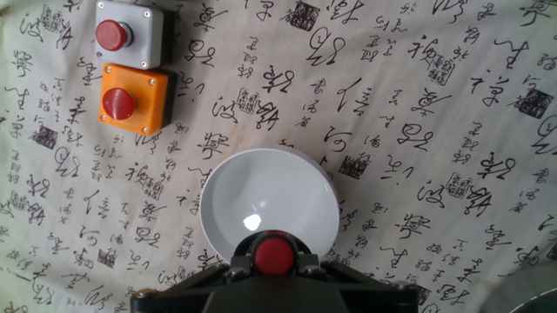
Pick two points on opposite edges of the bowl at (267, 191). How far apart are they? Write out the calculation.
Real size ≈ 17.9 cm
Edge pixels: (200, 206), (336, 201)
Size in pixels = √((336 - 200)² + (206 - 201)²) = 136 px
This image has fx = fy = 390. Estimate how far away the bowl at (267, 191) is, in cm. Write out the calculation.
Depth = focal length · real size / size in pixels = 390 · 17.9 / 136 = 51.3 cm
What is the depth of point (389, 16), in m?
0.477
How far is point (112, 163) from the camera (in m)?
0.607
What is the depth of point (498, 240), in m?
0.544
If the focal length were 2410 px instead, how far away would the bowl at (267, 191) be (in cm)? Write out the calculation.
Depth = focal length · real size / size in pixels = 2410 · 17.9 / 136 = 317.2 cm
